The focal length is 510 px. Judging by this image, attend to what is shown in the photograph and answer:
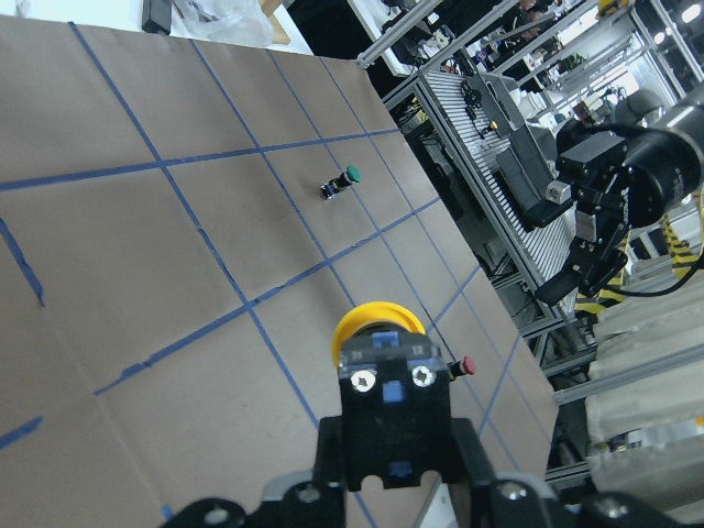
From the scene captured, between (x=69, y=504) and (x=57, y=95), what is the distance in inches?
19.06

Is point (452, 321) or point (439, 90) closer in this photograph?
point (452, 321)

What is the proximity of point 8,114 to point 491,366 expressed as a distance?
1.11 metres

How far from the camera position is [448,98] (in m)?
2.16

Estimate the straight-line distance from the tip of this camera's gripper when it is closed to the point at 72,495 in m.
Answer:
0.43

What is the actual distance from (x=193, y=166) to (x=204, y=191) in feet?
0.14

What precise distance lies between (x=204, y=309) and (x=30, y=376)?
22.5cm

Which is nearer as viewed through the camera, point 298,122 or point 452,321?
point 298,122

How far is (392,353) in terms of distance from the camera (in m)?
0.14

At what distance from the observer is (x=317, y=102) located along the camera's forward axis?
1.20 m

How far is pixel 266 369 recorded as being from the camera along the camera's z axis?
70.4cm

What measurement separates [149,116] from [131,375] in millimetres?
398

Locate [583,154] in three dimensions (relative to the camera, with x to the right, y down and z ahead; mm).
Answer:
(185, -90, 412)

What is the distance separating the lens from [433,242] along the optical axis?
1366 millimetres

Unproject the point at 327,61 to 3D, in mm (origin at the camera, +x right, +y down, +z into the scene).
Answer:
(-74, -547, 1361)

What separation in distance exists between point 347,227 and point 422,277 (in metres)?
0.27

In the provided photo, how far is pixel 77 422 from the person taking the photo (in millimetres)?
488

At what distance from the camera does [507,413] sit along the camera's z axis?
1.25m

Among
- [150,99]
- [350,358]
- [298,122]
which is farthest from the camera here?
[298,122]

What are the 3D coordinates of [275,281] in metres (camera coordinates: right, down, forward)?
(-0.125, 0.024, 0.802)

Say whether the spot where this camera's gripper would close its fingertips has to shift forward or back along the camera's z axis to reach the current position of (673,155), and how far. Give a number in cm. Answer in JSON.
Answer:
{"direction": "forward", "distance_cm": 27.7}

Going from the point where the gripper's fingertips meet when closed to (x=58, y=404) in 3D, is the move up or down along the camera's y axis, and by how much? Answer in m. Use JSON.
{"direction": "down", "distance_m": 0.073}

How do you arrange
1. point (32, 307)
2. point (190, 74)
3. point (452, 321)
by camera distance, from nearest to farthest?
1. point (32, 307)
2. point (190, 74)
3. point (452, 321)

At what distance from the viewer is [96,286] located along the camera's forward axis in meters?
0.57

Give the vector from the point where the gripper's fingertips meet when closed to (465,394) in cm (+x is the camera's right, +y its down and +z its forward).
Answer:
(23.0, 22.4, 95.7)

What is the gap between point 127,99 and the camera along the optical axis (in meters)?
0.73

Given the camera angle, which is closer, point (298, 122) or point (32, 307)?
point (32, 307)
